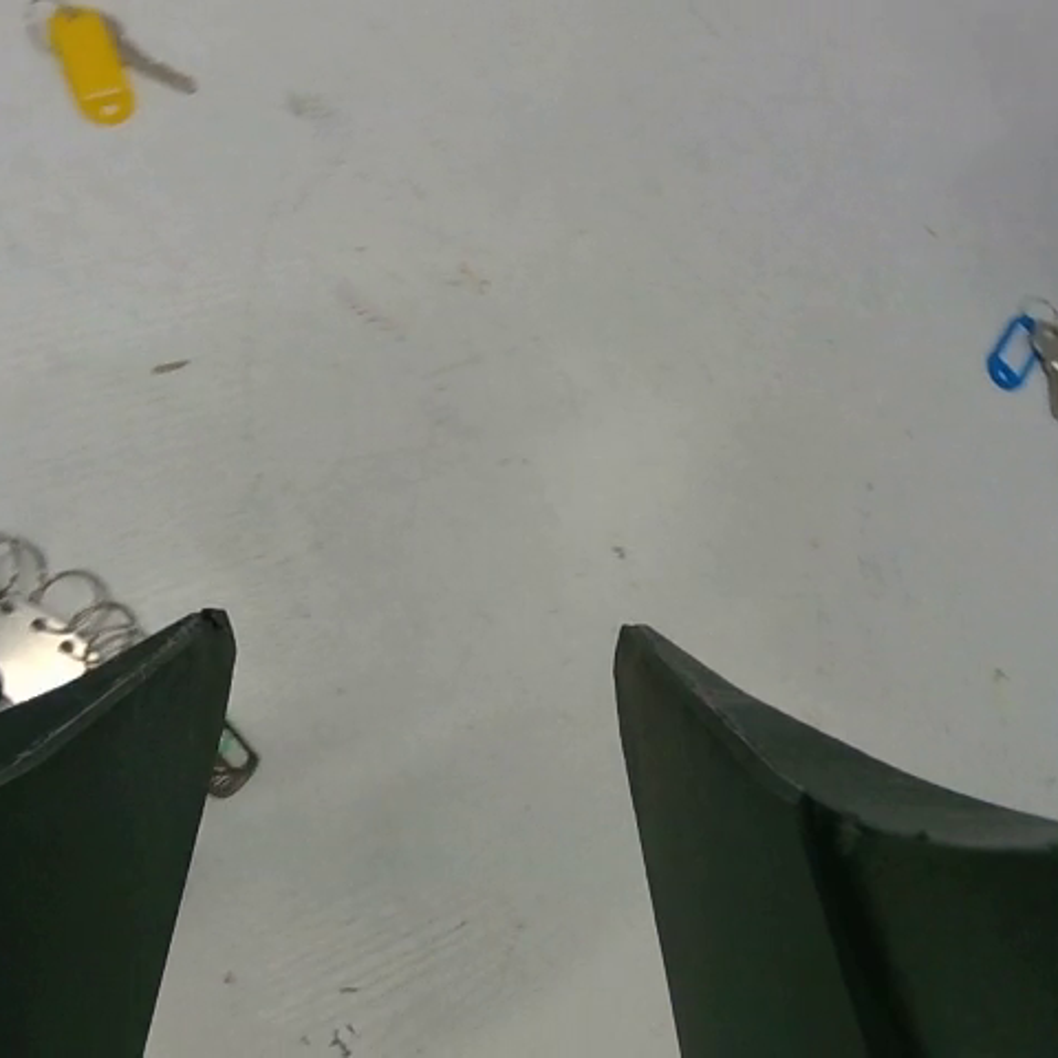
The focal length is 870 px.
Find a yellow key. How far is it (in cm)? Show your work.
Location: (82, 42)
Opposite edges: (66, 75), (118, 51)
Apparent span = sqrt((118 - 66)**2 + (75 - 51)**2) = 57 px
True span ~ 2.2 cm
Depth = focal length * true span / apparent span = 870 * 2.2 / 57 = 33.6 cm
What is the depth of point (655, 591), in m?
0.347
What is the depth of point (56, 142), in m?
0.322
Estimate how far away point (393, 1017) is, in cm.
28.4
